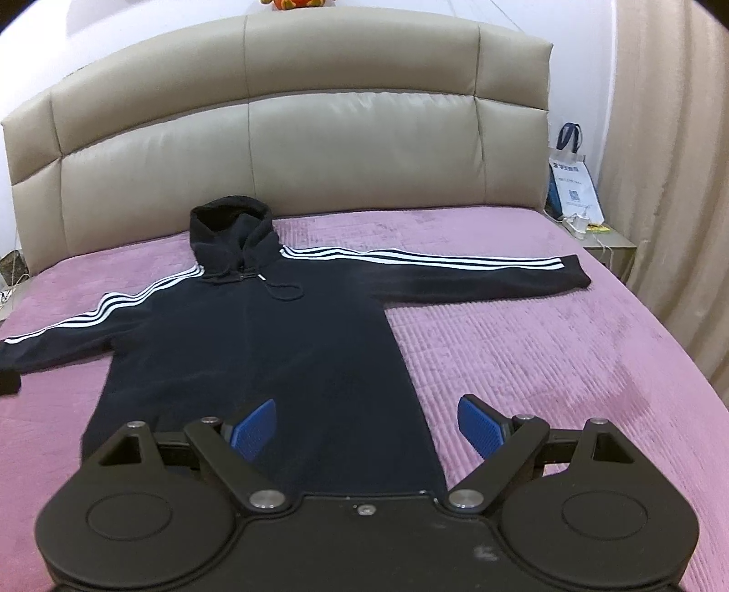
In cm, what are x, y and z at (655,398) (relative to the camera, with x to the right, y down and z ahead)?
(48.2, 13.5, 40.8)

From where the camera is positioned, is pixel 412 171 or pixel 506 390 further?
pixel 412 171

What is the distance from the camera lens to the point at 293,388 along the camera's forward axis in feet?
1.465

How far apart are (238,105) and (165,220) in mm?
369

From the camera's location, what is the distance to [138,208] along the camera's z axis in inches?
29.25

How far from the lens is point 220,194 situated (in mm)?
784

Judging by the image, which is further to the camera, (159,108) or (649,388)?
(159,108)

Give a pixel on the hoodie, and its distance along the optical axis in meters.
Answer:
[274,355], 0.496 meters

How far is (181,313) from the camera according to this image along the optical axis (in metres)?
0.567

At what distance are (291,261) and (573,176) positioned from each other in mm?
1236

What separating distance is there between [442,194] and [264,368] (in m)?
0.715

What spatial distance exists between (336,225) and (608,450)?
0.833 meters

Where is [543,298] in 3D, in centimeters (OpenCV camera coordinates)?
(34.9, -4.1, 61.8)

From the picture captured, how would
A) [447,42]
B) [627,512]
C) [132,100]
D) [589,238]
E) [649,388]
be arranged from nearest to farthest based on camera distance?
1. [627,512]
2. [649,388]
3. [132,100]
4. [447,42]
5. [589,238]

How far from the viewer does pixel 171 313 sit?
570 mm

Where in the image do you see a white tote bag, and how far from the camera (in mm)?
[572,189], 1159 mm

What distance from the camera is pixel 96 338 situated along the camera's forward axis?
0.493 meters

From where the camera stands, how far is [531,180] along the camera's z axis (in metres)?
0.942

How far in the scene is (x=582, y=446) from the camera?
0.070 metres
